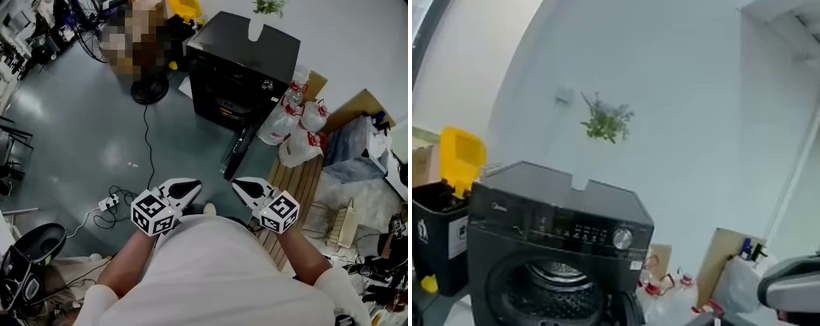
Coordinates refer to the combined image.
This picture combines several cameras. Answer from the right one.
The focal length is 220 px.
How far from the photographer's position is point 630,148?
137.8 centimetres

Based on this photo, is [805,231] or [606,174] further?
[805,231]

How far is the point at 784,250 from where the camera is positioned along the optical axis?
1604 millimetres

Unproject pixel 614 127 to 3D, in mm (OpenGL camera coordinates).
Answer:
(-7, 131, -864)

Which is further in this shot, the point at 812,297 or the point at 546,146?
the point at 546,146

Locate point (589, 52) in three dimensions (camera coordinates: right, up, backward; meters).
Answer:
(-0.182, 0.639, -1.341)

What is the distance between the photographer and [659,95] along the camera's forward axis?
136.3cm

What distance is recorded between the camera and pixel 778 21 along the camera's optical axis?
127.6 cm

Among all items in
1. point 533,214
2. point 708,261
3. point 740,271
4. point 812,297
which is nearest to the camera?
point 812,297

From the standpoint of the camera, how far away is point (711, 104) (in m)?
1.378

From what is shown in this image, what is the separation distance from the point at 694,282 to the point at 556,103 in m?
1.331

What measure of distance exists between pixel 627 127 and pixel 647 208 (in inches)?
27.48

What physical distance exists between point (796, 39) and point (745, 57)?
52.8cm

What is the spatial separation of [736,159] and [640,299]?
1162 millimetres

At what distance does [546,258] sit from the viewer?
2.252ft

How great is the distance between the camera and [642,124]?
4.509 feet

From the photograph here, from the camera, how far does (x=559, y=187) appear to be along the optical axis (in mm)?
853
